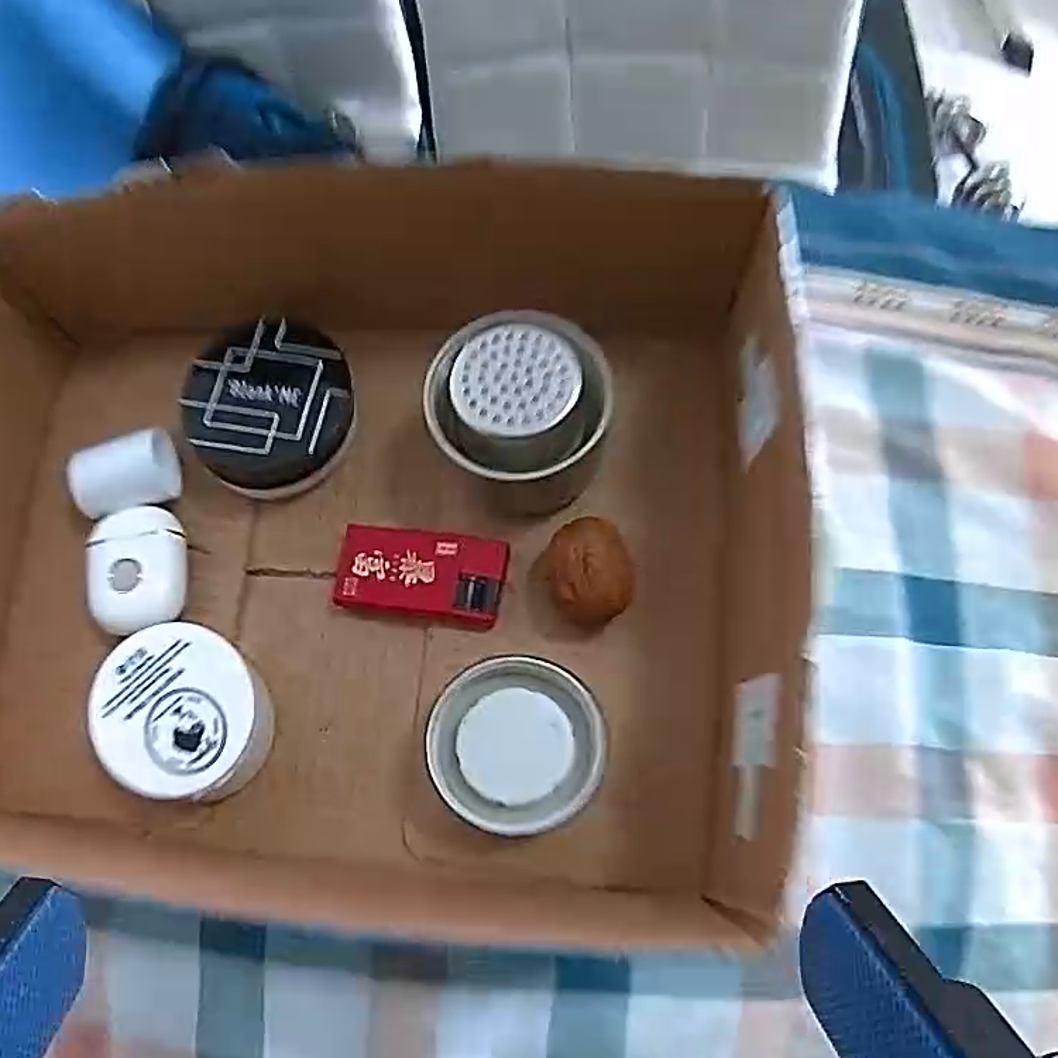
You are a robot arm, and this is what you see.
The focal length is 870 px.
**Determine which object is narrower in real life: the black round tin at 267,404 or the walnut at 591,563.**
The walnut

**Is the red card box at 422,570 wider than 2 cm in width? Answer yes or no.**
Yes

**Relative position in the image: is the red card box at 422,570 right or left of the white earbud case at 133,563?**
Right

**Compared with the white earbud case at 133,563, is the white-lidded metal can at 514,746 down or up in the picture?**
Down

